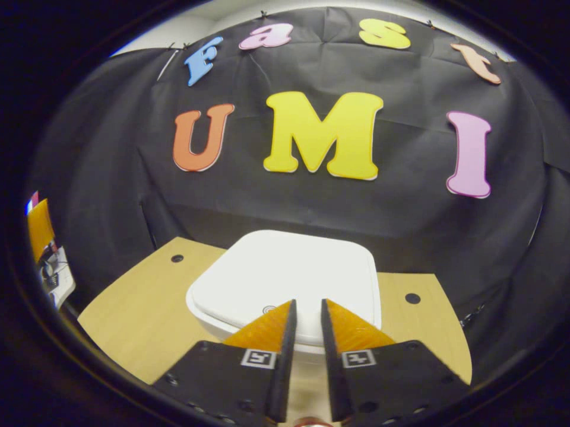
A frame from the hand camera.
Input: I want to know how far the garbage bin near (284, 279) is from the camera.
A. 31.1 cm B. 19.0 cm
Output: B
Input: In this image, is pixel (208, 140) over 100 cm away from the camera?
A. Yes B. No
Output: B
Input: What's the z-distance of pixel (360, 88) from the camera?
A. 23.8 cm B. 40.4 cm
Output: B
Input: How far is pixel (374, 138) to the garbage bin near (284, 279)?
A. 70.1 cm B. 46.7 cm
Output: B
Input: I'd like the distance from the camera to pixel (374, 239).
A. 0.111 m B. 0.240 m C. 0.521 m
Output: C
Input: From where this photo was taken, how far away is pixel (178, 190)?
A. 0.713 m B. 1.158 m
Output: A
